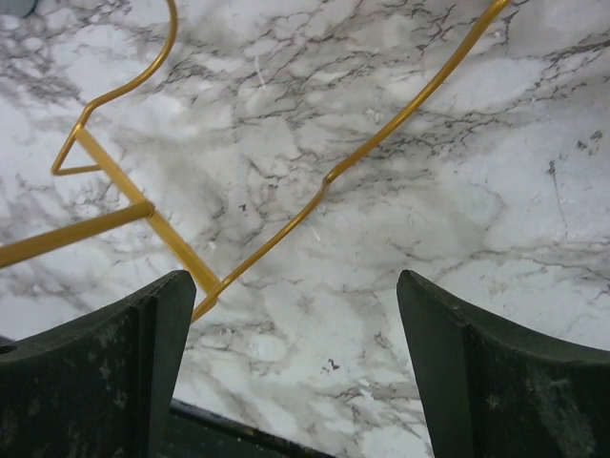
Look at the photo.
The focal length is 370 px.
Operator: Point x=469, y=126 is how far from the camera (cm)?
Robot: 20.3 centimetres.
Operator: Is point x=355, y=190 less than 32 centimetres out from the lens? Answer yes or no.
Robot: Yes.
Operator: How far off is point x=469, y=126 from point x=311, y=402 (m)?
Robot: 0.240 metres.
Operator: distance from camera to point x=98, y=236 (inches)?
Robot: 13.9 inches.
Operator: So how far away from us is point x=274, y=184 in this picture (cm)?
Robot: 26.1 centimetres.
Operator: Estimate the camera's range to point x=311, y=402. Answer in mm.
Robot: 307 millimetres.
